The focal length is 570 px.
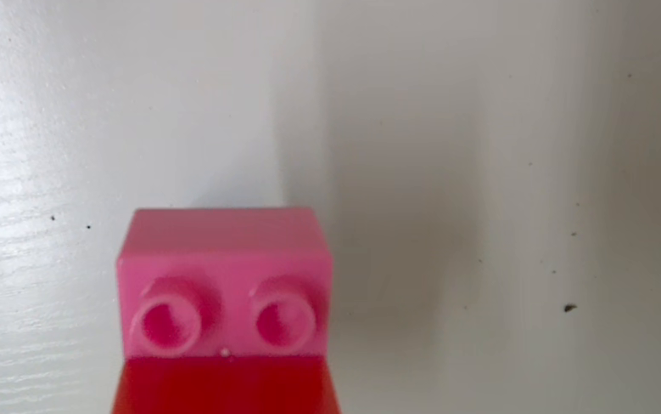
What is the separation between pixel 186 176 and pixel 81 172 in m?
0.032

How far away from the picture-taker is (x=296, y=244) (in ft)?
0.285

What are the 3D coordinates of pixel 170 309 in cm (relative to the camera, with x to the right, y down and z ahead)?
(-2.4, 1.4, 8.3)

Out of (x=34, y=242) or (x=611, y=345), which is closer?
(x=34, y=242)

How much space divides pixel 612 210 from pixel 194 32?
144 millimetres

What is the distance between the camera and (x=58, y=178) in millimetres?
163

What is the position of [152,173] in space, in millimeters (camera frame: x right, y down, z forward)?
(-55, -10, 169)

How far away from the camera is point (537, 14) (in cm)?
18.0

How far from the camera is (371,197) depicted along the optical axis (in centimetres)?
18.8

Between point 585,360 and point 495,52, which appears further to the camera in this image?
point 585,360

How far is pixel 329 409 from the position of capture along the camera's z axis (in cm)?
8.0

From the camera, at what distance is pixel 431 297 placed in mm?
205

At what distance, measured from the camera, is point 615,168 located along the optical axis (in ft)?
0.667

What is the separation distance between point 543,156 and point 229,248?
138 mm

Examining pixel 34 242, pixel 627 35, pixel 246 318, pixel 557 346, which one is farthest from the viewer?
pixel 557 346

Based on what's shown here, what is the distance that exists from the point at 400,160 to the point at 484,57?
0.035 metres

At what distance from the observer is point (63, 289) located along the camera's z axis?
0.573 ft

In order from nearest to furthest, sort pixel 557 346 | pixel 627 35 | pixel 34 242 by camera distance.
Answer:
pixel 34 242 → pixel 627 35 → pixel 557 346

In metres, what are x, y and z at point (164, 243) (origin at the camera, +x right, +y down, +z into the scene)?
(-0.026, 0.005, 0.085)

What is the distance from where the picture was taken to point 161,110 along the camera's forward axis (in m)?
0.163

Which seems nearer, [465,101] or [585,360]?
[465,101]

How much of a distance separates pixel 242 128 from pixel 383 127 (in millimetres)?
43

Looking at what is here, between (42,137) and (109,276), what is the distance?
4.7 cm
